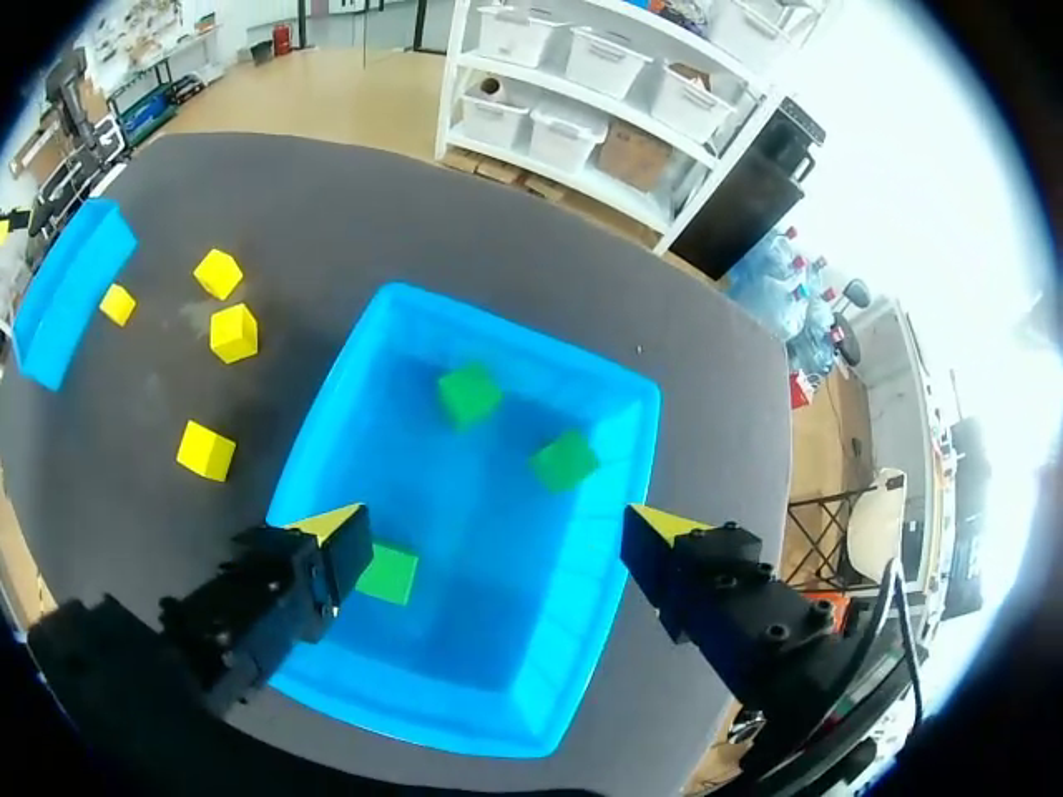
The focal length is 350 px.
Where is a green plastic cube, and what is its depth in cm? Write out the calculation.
Position in the image: (470, 394)
Edge pixels: (444, 407), (494, 382)
Size in pixels = √((494 − 444)² + (407 − 382)²) = 56 px
Physical size ≈ 3.3 cm
Distance = focal length × physical size / size in pixels = 350 × 3.3 / 56 = 20.6 cm
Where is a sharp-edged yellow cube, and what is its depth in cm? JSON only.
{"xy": [220, 274], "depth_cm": 20.7}
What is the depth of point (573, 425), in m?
0.241
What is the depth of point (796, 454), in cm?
121.4
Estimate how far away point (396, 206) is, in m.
0.292
